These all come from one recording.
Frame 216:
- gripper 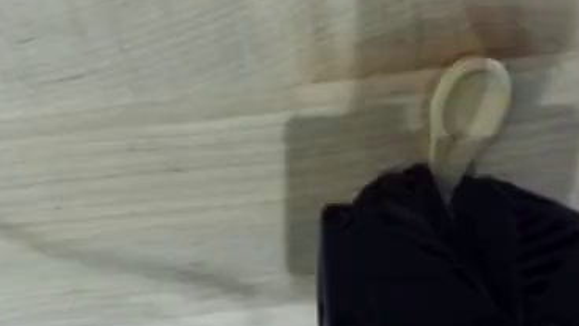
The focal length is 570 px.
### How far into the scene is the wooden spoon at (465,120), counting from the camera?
Looks like 20.4 cm.

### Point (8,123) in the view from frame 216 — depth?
Roughly 19.8 cm from the viewpoint.

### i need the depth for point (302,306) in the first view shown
About 23.4 cm.

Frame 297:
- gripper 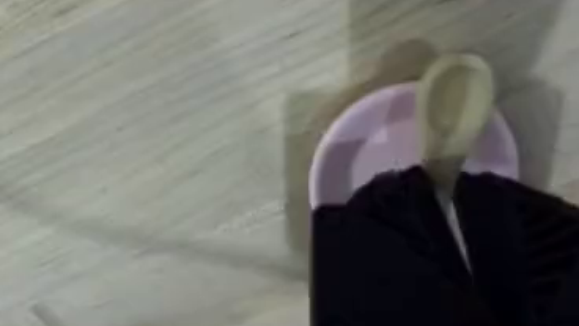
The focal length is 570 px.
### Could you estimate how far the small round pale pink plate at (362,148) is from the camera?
About 21.6 cm.

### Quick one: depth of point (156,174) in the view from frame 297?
The camera is 22.3 cm from point (156,174) in the view from frame 297.

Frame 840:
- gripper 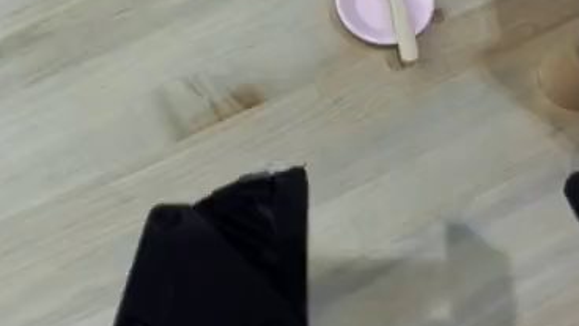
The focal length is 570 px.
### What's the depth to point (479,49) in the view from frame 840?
Close to 45.6 cm.

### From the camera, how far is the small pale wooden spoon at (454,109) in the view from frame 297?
The small pale wooden spoon at (454,109) in the view from frame 297 sits about 19.8 cm away.

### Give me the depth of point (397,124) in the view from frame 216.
19.9 cm from the camera.

